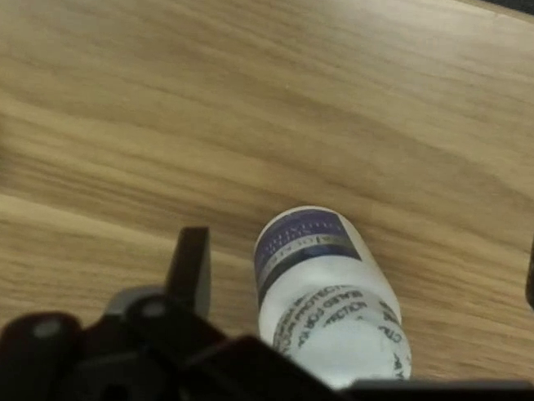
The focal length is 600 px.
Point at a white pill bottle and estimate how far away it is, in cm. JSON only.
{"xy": [331, 312], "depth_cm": 17.1}
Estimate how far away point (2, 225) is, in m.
0.24
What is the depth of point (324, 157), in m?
0.24
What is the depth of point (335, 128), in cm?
24.2
